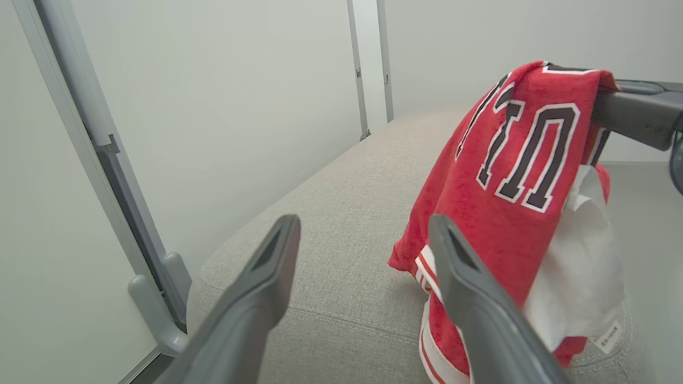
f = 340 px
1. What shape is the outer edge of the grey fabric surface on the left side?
It curves round in a smooth, rounded arc.
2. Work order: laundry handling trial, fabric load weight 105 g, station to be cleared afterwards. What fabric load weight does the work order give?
The work order gives a fabric load weight of 105 g.
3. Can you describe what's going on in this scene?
A red and white piece of fabric with dark, white-edged lettering is draped over a grey surface, with part of it held up by a dark gripper-like device at the right. Pale panels with metal-looking edges stand behind it. Two blurry grey fingers reach in from the bottom of the view.
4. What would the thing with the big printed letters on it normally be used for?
It looks like a piece of clothing, so it would normally be worn.
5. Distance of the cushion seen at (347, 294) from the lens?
About 14in.
